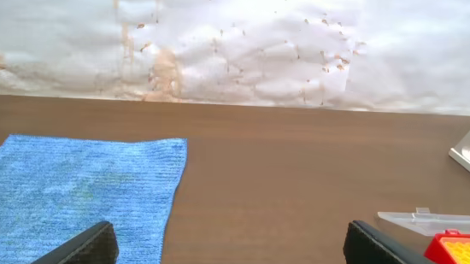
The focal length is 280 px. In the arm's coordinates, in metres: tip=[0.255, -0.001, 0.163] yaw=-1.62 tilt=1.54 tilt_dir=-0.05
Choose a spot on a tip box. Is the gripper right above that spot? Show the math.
Tip box: pixel (469, 254)
Where the gripper would land: below the picture
Offset right in the picture ≈ 0.208 m
Offset up in the picture ≈ 0.103 m
Picture right, in the arm's axes = (cos(yaw), sin(yaw)) = (cos(-1.62), sin(-1.62)) = (-0.049, -0.999)
Picture up, in the arm's axes = (-sin(yaw), cos(yaw)) = (0.999, -0.049)
Move = offset right * picture right + offset up * picture up = 0.208 * (-0.049, -0.999) + 0.103 * (0.999, -0.049) = (0.093, -0.213) m
Goal = tip + move = (0.255, -0.001) + (0.093, -0.213) = (0.348, -0.214) m
Distance to move = sqrt(0.093^2 + (-0.213)^2) = 0.232 m
Lined up (within 0.02 m)? 0.232 >= 0.02, so no
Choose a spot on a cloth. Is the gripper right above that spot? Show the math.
Cloth: pixel (58, 194)
Where the gripper would land: below the picture
Offset right in the picture ≈ -0.212 m
Offset up in the picture ≈ 0.186 m
Picture right, in the arm's axes = (cos(yaw), sin(yaw)) = (cos(-1.62), sin(-1.62)) = (-0.049, -0.999)
Picture up, in the arm's axes = (-sin(yaw), cos(yaw)) = (0.999, -0.049)
Move = offset right * picture right + offset up * picture up = -0.212 * (-0.049, -0.999) + 0.186 * (0.999, -0.049) = (0.196, 0.203) m
Goal = tip + move = (0.255, -0.001) + (0.196, 0.203) = (0.451, 0.202) m
Distance to move = sqrt(0.196^2 + 0.203^2) = 0.282 m
Lined up (within 0.02 m)? 0.282 >= 0.02, so no
